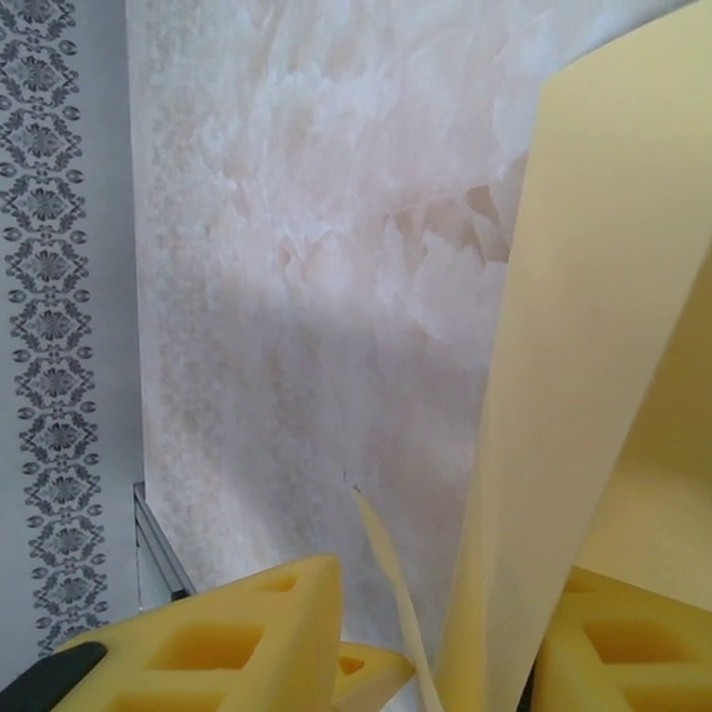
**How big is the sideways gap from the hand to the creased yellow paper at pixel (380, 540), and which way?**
Left 15 mm

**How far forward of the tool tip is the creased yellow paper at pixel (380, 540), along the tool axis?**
About 95 mm

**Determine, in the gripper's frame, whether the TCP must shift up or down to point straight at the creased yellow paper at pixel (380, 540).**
Down

